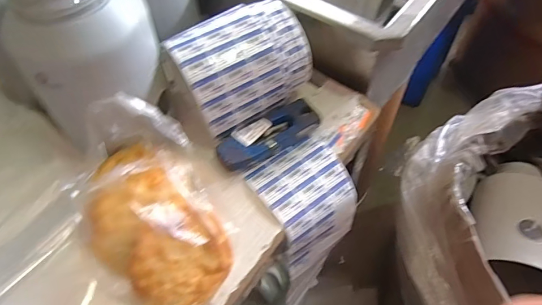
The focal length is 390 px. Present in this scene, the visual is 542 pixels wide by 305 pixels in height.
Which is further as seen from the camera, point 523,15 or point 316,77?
point 523,15

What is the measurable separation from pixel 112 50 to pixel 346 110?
0.960 feet

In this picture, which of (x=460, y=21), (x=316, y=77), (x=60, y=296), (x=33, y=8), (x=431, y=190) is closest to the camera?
(x=33, y=8)

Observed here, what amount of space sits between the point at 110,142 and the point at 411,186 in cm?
46.9

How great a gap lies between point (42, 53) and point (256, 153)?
0.764 ft

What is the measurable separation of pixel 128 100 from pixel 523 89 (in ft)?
2.138

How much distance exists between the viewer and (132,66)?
0.377 metres

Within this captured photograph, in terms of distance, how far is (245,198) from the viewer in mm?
445

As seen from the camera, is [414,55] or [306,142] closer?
[306,142]

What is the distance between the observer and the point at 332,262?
42.98 inches

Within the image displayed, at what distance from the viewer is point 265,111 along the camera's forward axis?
0.492m

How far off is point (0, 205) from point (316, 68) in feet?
1.350

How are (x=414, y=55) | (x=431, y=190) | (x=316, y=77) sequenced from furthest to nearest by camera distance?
(x=414, y=55) > (x=431, y=190) > (x=316, y=77)

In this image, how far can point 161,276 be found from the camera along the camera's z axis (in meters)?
0.360

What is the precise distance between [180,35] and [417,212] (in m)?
0.433

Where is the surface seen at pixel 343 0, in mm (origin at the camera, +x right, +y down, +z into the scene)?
(105, -219, 561)

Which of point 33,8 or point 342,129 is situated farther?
point 342,129

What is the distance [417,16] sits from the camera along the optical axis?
47.7 cm

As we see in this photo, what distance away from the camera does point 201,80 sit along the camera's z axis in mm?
420

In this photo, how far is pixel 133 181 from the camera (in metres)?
0.384

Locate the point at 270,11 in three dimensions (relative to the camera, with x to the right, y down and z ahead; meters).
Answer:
(0.000, -0.165, 0.456)

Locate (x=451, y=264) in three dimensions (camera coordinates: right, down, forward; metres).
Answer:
(0.253, 0.156, 0.552)

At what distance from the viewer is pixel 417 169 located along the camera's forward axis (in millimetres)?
674
